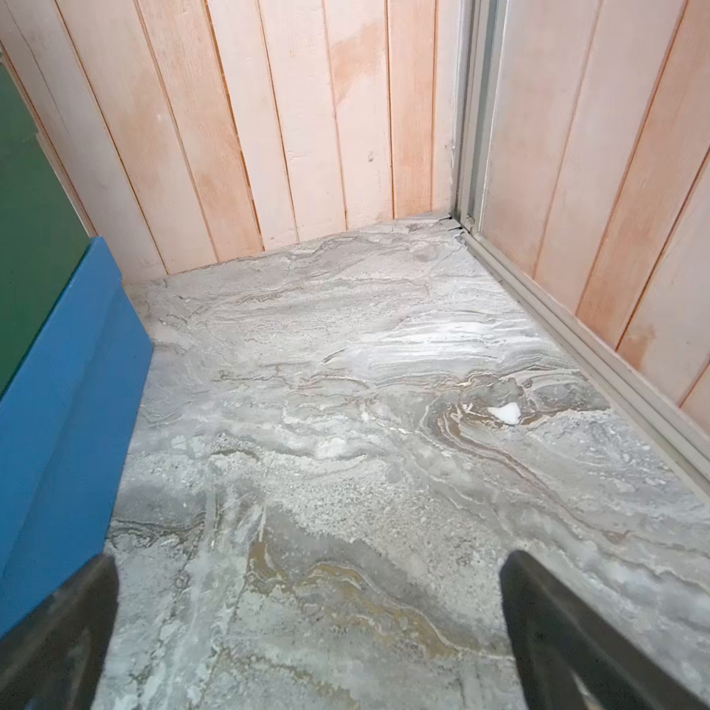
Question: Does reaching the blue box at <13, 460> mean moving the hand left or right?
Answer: left

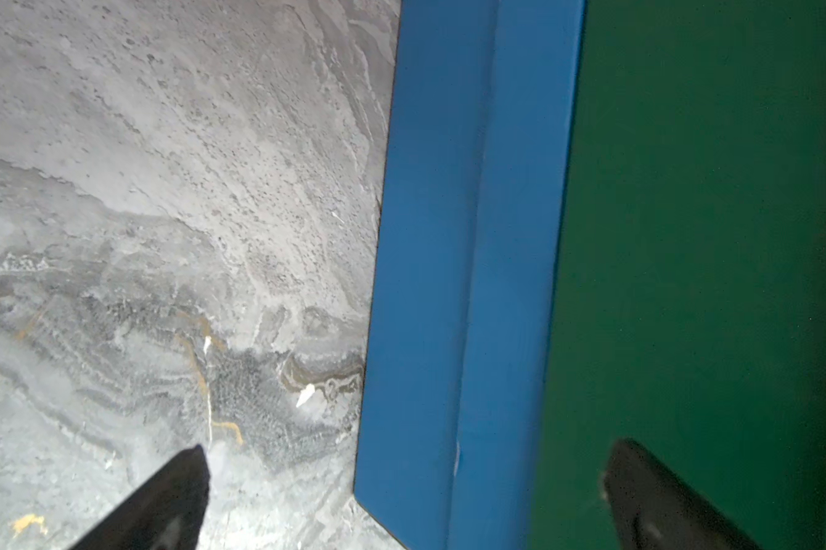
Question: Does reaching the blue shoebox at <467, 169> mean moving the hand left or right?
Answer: right

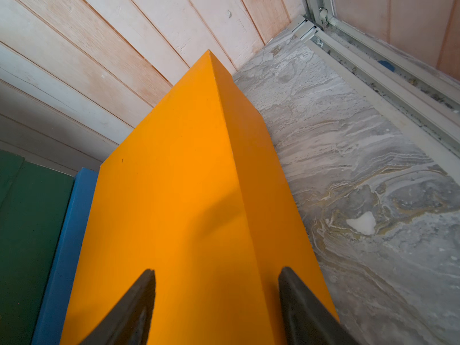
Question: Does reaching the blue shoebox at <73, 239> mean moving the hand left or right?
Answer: left

